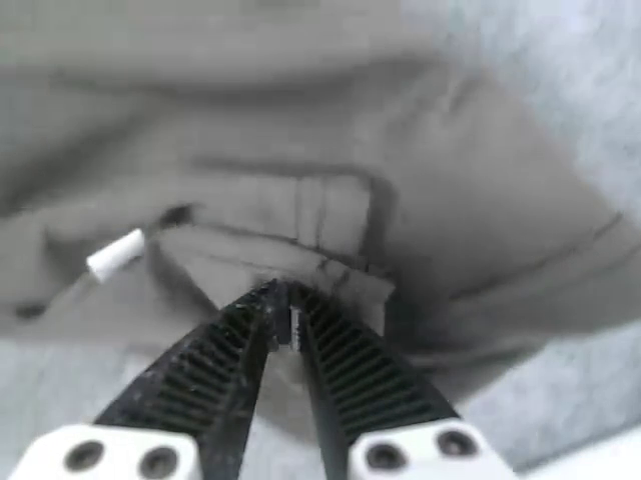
Relative to the camera, point 476,336 is deeper than point 631,51 by 31 mm.
A string stretched from point 556,407 to the dark shirt located at 331,221 would measure 124 mm.
In this photo, of point 556,407 and the dark shirt located at 331,221, the one closer to the camera is the dark shirt located at 331,221.
Point 244,326 appears at a camera distance of 113 mm.
Comparing point 507,398 and point 444,283, the smaller distance from the camera belongs to point 444,283.
